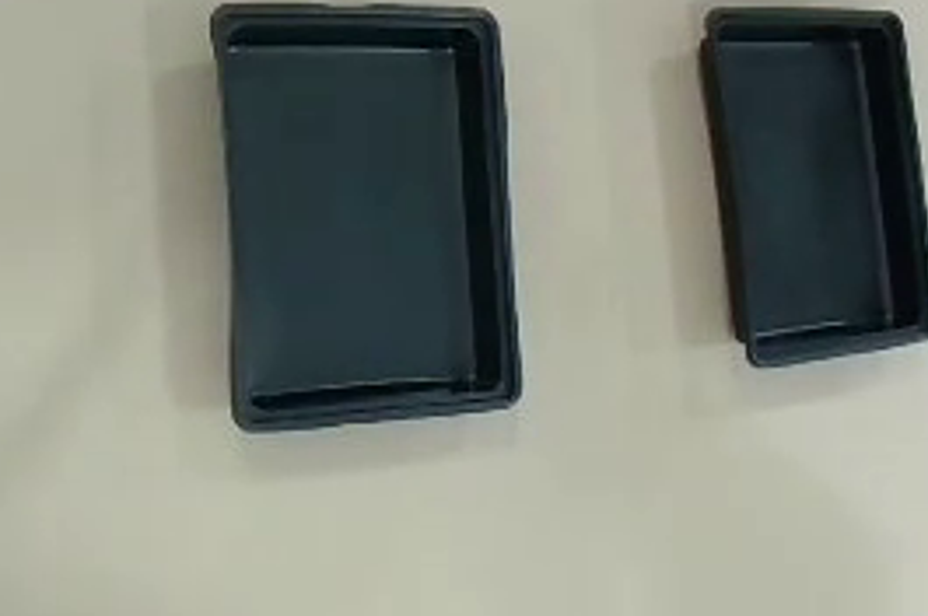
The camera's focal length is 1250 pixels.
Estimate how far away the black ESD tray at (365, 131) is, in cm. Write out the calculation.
Actual span ≈ 12.9 cm
Edge pixels: (232, 218), (505, 203)
Span in the image = √((505 - 232)² + (218 - 203)²) = 273 px
Distance from the camera = focal length × actual span / span in the image = 1250 × 12.9 / 273 = 59.1 cm
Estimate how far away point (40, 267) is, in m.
0.54
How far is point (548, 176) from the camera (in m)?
0.62
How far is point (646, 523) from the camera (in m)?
0.65
